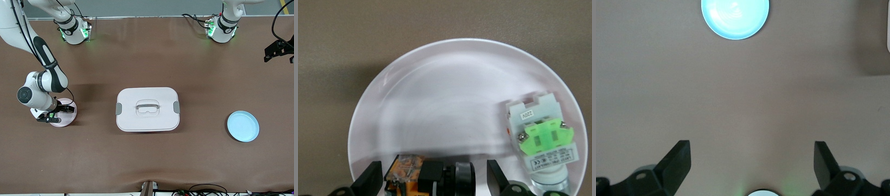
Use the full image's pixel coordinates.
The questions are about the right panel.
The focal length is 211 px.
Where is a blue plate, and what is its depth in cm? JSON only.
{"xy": [735, 4], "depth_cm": 57.9}
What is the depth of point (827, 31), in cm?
59.6
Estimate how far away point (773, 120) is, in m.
0.657
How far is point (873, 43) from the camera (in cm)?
60.0
